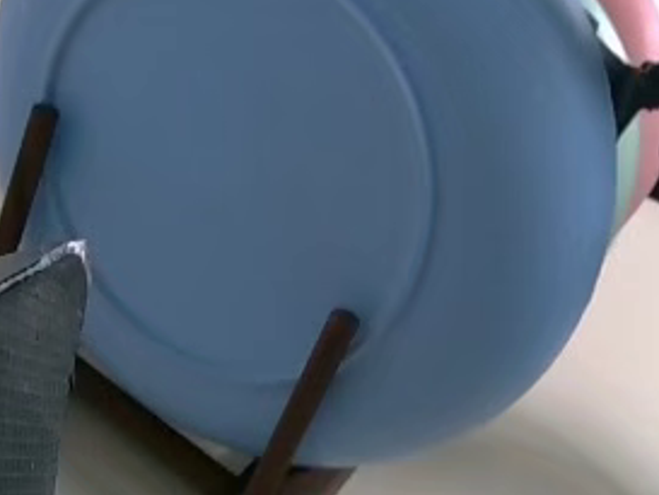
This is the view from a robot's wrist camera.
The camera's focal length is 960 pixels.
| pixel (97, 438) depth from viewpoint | 30.3 cm |
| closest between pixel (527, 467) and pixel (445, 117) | pixel (445, 117) |
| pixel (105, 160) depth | 26.6 cm |
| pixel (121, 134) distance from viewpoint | 26.0 cm |
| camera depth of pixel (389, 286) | 24.4 cm |
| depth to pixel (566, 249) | 23.4 cm |
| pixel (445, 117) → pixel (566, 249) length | 4.6 cm |
